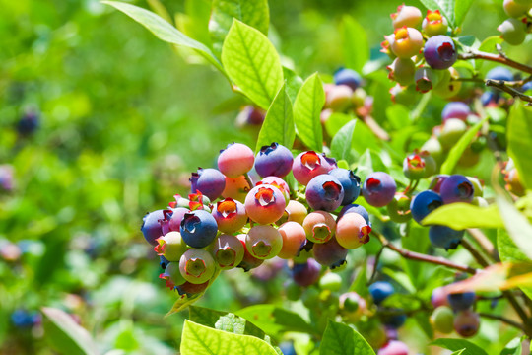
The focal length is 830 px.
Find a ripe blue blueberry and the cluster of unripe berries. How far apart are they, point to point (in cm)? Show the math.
Ripe blue blueberry: at (274, 161), depth ~ 29.1 cm
Cluster of unripe berries: at (263, 216), depth ~ 27.2 cm
Difference across the image ~ 1.9 cm
Depth difference = 29.1 - 27.2 = 1.9 cm
Distance = sqrt(difference across the image**2 + depth difference**2) = sqrt(1.9**2 + 1.9**2) = 2.7 cm
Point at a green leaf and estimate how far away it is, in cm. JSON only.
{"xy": [252, 63], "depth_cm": 32.8}
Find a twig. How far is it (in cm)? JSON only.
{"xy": [422, 255], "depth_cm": 36.3}
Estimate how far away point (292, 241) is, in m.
0.278
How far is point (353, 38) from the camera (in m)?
0.460
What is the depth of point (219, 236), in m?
0.278
